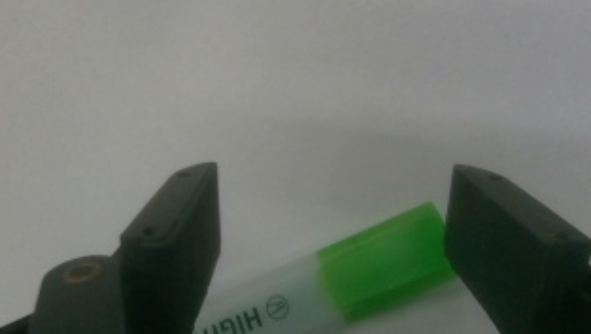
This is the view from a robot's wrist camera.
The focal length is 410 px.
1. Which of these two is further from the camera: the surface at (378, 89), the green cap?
The surface at (378, 89)
